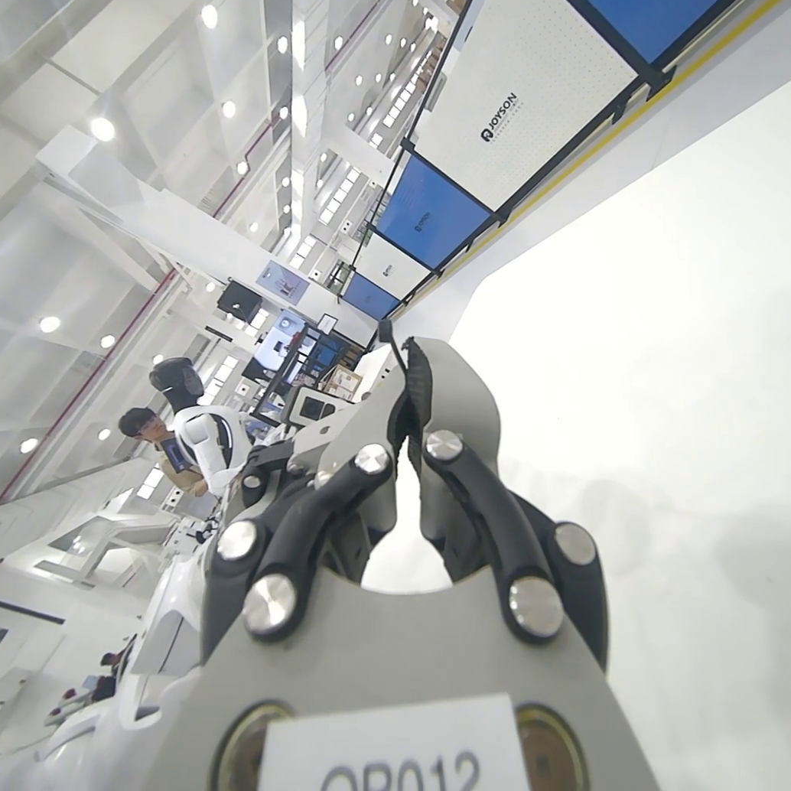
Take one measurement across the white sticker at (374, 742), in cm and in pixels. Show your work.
Physical span ~ 3.4 cm
Edges: (265, 742), (519, 742)
Apparent span = 519 - 265 = 254 px
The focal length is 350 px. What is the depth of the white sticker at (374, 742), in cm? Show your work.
Distance = focal length * physical span / apparent span = 350 * 3.4 / 254 = 4.7 cm
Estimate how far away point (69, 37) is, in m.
2.964
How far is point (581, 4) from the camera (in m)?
1.658
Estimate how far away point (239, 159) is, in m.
5.119
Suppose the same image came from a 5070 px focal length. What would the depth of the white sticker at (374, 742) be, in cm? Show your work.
Distance = focal length * physical span / apparent span = 5070 * 3.4 / 254 = 67.9 cm
